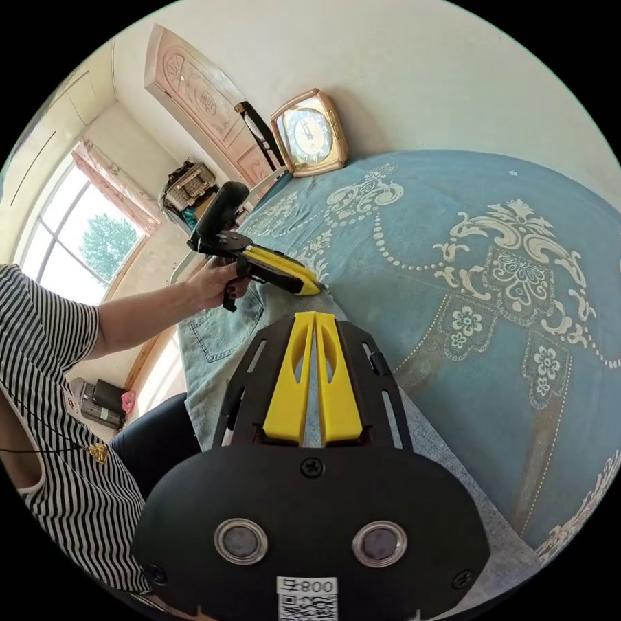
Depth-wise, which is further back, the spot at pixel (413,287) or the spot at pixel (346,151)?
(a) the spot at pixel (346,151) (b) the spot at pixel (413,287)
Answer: a
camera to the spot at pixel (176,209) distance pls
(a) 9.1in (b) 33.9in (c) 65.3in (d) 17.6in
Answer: c
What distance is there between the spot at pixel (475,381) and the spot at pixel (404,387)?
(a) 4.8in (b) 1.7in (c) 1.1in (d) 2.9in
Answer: d
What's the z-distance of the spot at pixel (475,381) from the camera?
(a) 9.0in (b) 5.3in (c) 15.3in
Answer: b
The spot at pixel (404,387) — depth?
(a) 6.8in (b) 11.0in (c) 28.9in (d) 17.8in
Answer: a
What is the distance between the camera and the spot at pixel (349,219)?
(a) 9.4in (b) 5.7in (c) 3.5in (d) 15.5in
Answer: d
